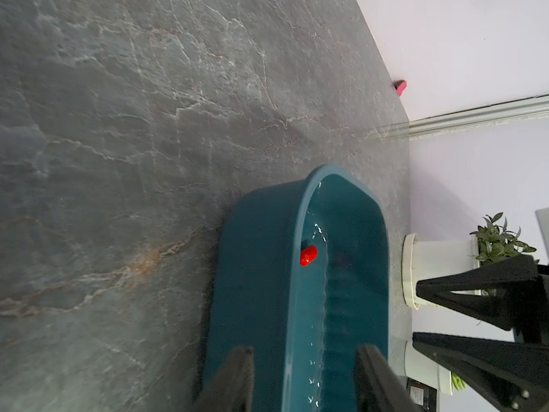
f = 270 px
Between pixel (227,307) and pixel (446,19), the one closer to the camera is pixel (227,307).
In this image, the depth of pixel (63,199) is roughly 11 cm.
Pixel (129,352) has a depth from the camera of 13 cm.
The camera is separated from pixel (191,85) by 16 cm.
